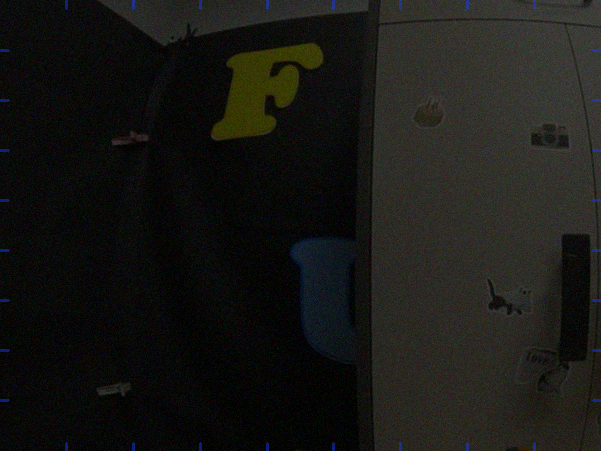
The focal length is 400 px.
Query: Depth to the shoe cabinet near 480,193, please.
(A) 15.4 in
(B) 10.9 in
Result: A
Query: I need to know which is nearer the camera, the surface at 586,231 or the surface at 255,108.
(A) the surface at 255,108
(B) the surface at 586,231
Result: B
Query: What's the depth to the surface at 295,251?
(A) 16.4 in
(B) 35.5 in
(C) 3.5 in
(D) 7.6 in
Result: B
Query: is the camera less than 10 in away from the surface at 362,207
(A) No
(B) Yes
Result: A
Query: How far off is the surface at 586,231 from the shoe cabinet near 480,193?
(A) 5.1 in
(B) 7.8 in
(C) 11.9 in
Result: A
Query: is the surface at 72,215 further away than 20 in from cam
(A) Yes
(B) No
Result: A
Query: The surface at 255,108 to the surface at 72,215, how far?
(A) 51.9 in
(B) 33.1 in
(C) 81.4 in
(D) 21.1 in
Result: D
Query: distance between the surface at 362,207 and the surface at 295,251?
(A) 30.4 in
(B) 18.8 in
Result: B
